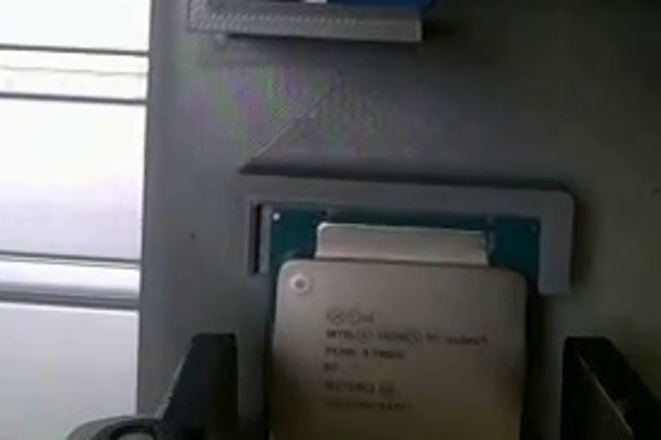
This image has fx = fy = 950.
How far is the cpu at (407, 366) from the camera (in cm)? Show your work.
Physical size ≈ 4.2 cm
Edge pixels: (265, 362), (525, 371)
Apparent size = √((525 − 265)² + (371 − 362)²) = 260 px
Distance = focal length × physical size / apparent size = 950 × 4.2 / 260 = 15.3 cm
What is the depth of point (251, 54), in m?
0.17
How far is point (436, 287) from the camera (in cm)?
15.2
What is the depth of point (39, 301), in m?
0.18
